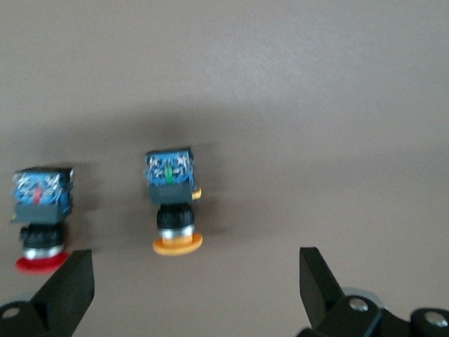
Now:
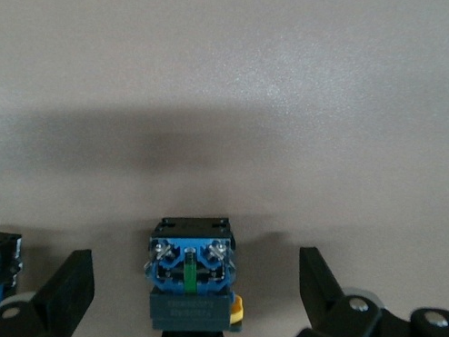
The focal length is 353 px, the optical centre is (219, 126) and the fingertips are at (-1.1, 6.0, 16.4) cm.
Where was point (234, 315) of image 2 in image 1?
[195, 194]
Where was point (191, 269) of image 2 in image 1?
[168, 170]
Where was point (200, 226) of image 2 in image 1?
[174, 150]
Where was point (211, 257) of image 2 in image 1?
[179, 164]
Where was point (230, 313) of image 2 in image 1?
[192, 193]
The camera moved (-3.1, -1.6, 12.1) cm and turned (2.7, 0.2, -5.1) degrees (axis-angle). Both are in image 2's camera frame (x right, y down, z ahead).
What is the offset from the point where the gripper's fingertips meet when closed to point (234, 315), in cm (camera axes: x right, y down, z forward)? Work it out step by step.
Same point in image 1: (195, 194)
Lens distortion: small
With the camera's turn undone = (195, 194) rotated by (-2.7, -0.2, 5.1) degrees = (187, 209)
Parallax in y = 209 - 315 = -106 px
Pixels from centre = 209 - 126 = 83 px
Depth = (focal length × move down - pixels from centre × move ahead) / parallax = (353 × (-1.6) - 83 × 12.1) / (-106) = (-564.8 - 1004.3) / (-106) = -1569.1 / (-106) = 14.8 cm
Right of the camera ≈ 0.7 cm
Down from the camera ≈ 8.1 cm
Offset = (right, down, depth) - fingertips = (0.7, 8.1, 14.8) - (-1.1, 6.0, 16.4) = (1.8, 2.1, -1.6) cm
Between the fingers? maybe
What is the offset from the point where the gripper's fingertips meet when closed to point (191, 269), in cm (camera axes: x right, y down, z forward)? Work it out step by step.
Same point in image 1: (168, 170)
Lens distortion: small
With the camera's turn undone = (168, 170) rotated by (-2.7, -0.2, 5.1) degrees = (162, 182)
Parallax in y = 182 - 269 = -87 px
Pixels from centre = 182 - 126 = 56 px
Depth = (focal length × move down - pixels from centre × move ahead) / parallax = (353 × (-1.6) - 56 × 12.1) / (-87) = (-564.8 - 677.6) / (-87) = -1242.4 / (-87) = 14.3 cm
Right of the camera = (x - centre x) × depth / focal length = (191 - 219) × 14.3 / 353 = -1.1 cm
Down from the camera = (y - centre y) × depth / focal length = (269 - 126) × 14.3 / 353 = 5.8 cm
Offset = (right, down, depth) - fingertips = (-1.1, 5.8, 14.3) - (-1.1, 6.0, 16.4) = (0.0, -0.2, -2.1) cm
Between the fingers? yes
